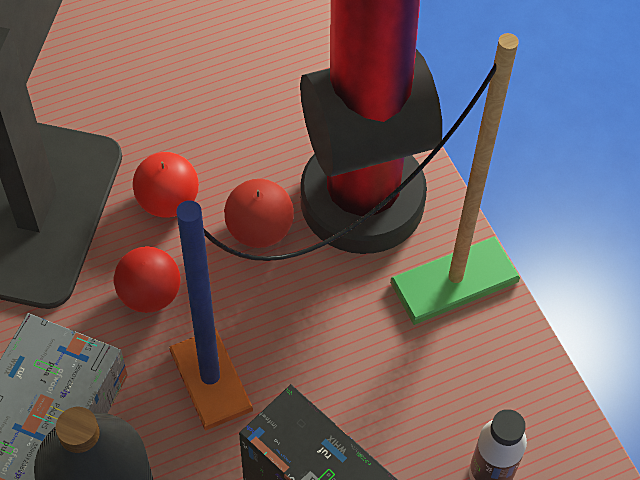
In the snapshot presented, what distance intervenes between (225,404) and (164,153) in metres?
0.282

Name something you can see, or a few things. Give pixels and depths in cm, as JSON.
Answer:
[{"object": "ball", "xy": [147, 279], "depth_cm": 129.2}]

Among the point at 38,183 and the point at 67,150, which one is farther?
the point at 67,150

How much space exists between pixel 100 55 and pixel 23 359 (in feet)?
1.402

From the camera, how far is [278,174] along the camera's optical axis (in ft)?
4.710

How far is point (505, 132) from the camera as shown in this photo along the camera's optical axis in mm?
2489

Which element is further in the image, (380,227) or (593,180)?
(593,180)

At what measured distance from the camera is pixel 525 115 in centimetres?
251.0

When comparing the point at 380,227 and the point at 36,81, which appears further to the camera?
the point at 36,81

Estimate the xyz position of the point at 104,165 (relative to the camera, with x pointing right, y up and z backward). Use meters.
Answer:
(-0.237, 0.082, -1.425)

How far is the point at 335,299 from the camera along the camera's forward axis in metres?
1.357

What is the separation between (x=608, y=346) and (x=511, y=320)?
0.966 m

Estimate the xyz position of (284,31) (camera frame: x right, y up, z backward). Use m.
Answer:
(-0.042, 0.248, -1.539)

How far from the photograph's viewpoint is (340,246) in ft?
4.517

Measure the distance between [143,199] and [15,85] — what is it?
0.205 m

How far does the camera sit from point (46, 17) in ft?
4.404

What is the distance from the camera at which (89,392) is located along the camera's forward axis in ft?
4.037

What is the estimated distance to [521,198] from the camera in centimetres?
241.3
